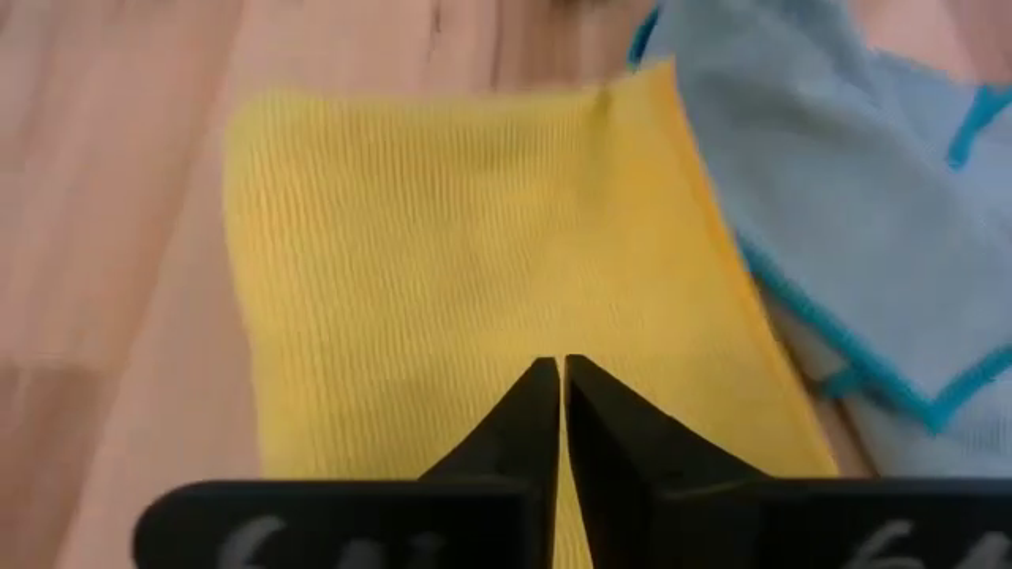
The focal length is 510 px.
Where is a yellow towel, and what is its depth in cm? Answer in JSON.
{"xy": [468, 236], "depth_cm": 16.0}
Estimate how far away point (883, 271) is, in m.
0.153
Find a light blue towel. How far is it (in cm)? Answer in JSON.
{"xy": [876, 236], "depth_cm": 15.8}
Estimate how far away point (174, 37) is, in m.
0.185
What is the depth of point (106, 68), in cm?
17.7
